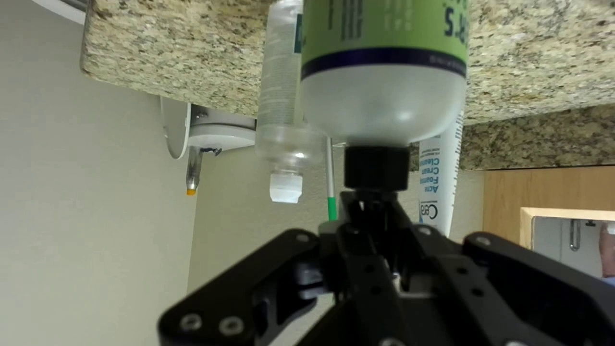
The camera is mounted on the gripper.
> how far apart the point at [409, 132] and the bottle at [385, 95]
0.019 m
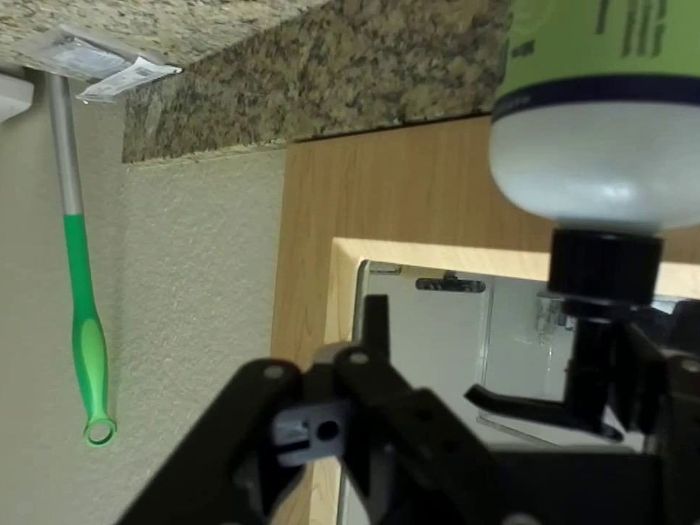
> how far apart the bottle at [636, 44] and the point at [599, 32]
0.008 m
